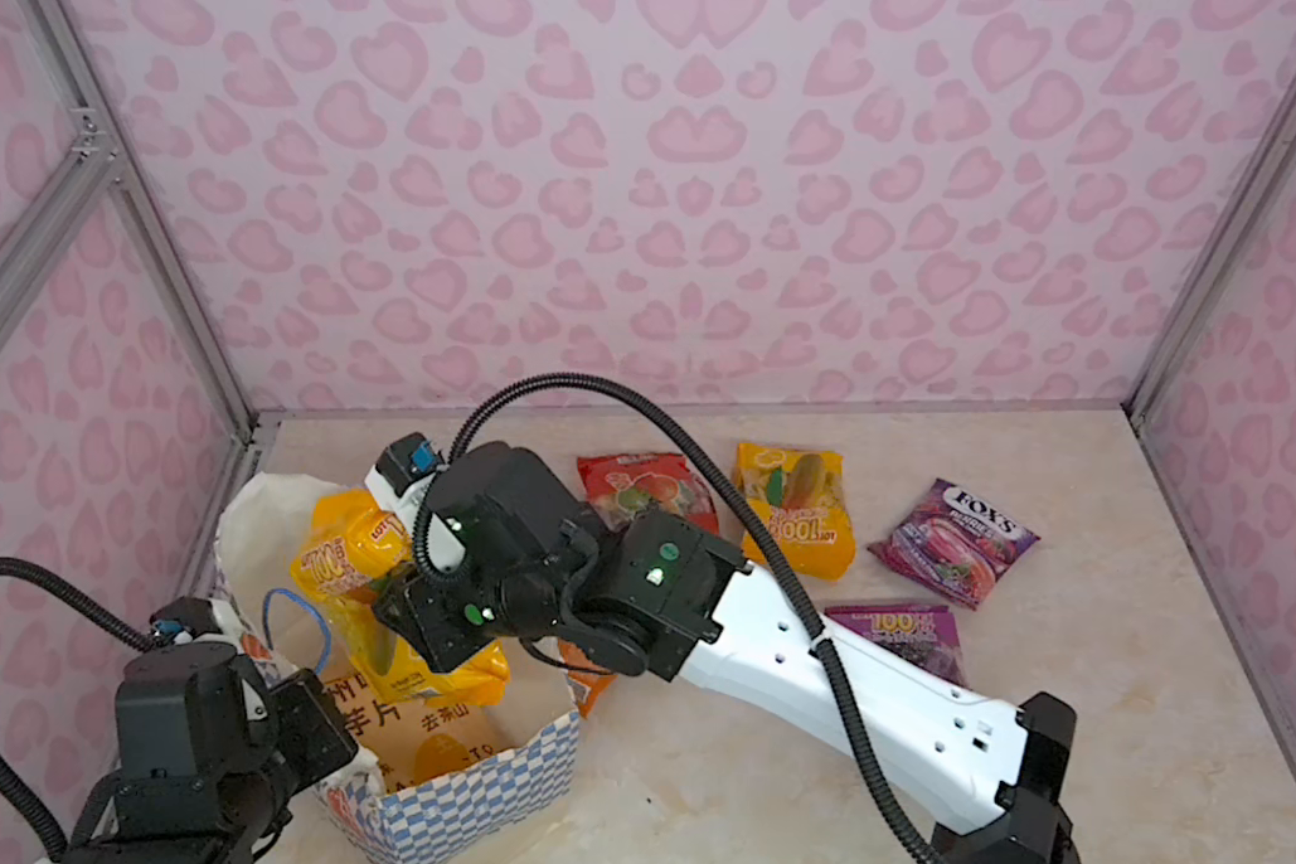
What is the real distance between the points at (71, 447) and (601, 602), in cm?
69.2
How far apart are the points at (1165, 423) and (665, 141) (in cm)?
75.8
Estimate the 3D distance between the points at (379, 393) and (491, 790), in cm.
68.9
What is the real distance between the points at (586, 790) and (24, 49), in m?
0.852
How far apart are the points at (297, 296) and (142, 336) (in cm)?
17.3
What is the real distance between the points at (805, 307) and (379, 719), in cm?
67.7
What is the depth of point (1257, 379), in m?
1.061
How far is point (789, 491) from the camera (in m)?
1.050
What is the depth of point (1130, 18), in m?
0.896
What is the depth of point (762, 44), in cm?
91.6
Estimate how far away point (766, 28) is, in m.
0.903
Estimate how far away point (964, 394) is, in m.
1.260
